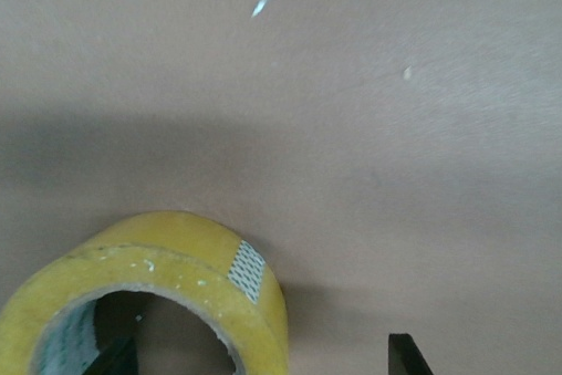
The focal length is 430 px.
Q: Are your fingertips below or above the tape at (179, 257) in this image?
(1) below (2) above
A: 1
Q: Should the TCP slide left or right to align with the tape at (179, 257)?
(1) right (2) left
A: 2
